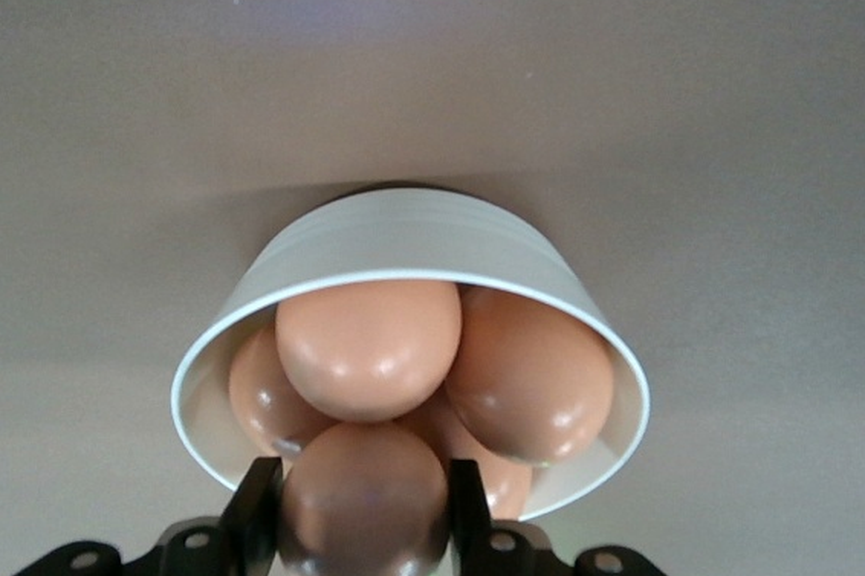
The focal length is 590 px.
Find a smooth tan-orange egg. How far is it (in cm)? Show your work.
Location: (361, 517)
Endpoints: (280, 522), (448, 522)
Span in the image = 448 − 280 = 168 px
True span ≈ 3.6 cm
Depth = focal length × true span ÷ span in the image = 590 × 3.6 ÷ 168 = 12.6 cm
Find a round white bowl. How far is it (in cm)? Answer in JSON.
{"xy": [254, 291], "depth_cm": 12.3}
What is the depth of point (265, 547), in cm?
13.9
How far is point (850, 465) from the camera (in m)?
0.25
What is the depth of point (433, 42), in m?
0.13
